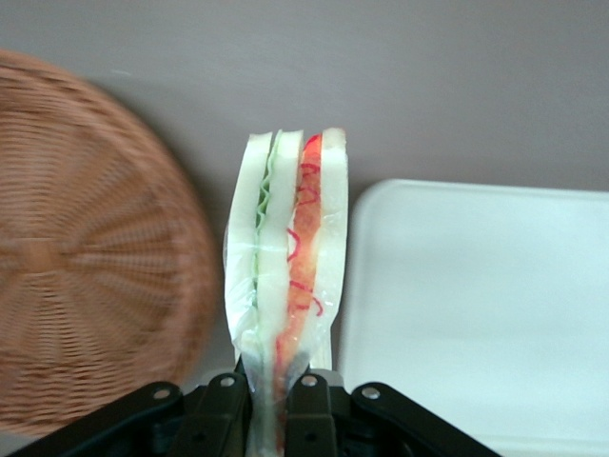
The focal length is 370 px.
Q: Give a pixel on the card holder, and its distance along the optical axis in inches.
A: No card holder in view, so I can't say.
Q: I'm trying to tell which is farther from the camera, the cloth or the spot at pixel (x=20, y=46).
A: This photo doesn't show any cloth.
